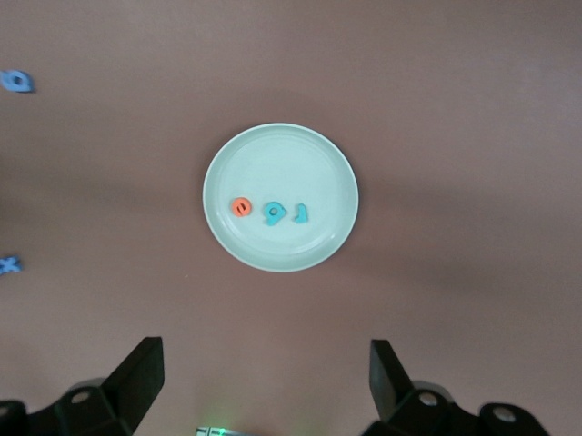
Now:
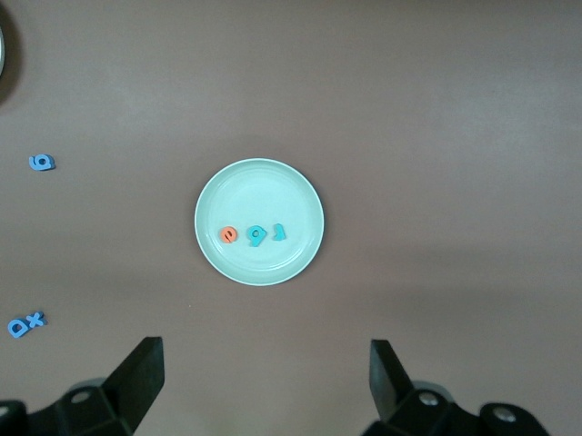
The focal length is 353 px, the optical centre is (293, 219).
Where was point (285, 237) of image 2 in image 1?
[307, 220]
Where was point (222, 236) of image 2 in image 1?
[233, 208]
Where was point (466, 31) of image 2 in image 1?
out of view
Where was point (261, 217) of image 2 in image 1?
[283, 193]
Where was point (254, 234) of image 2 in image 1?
[271, 212]
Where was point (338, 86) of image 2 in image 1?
[410, 44]
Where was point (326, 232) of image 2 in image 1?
[357, 221]
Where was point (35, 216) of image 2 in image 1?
[10, 148]
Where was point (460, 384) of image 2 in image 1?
[462, 395]
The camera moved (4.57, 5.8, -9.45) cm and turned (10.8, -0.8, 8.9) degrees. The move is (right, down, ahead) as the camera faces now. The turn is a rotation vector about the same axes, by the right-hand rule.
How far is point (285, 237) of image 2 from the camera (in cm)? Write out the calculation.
Same point in image 1: (307, 220)
Lens distortion: small
With the camera's turn undone = (307, 220) rotated by (-10.8, 0.8, -8.9) degrees = (317, 284)
Shift in y = 284 - 237 = 47 px
Pixels from centre = 284 - 219 = 65 px
Depth = (focal length * move down - pixels from centre * move ahead) / shift = (353 * 5.8 - 65 * (-9.45)) / 47 = (2047.4 - (-614.25)) / 47 = 2661.65 / 47 = 56.6 cm
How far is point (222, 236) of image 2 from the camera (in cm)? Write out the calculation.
Same point in image 1: (233, 208)
Lens distortion: small
With the camera's turn undone = (233, 208) rotated by (-10.8, 0.8, -8.9) degrees = (241, 284)
Shift in y = 284 - 236 = 48 px
Pixels from centre = 284 - 219 = 65 px
Depth = (focal length * move down - pixels from centre * move ahead) / shift = (353 * 5.8 - 65 * (-9.45)) / 48 = (2047.4 - (-614.25)) / 48 = 2661.65 / 48 = 55.5 cm
